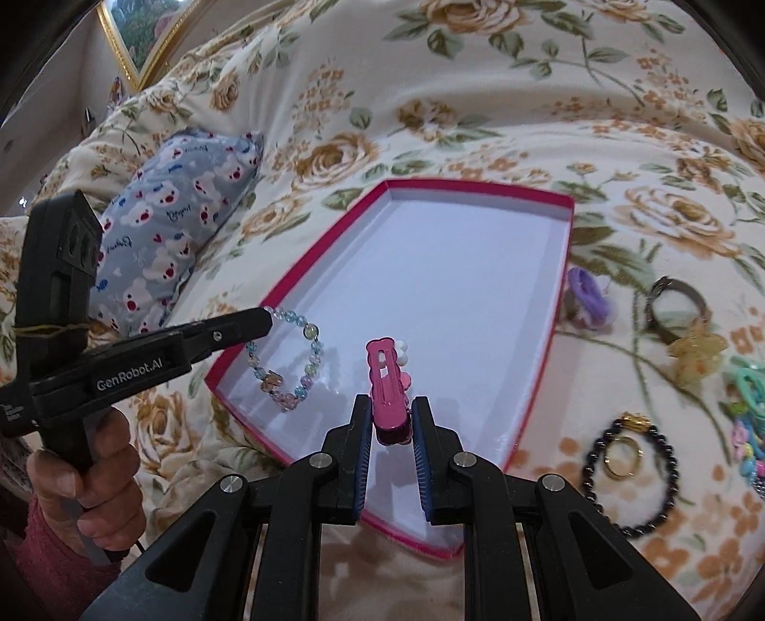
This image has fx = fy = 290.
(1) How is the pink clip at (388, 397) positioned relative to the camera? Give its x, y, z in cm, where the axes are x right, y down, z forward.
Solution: [0.0, 2.9, 11.8]
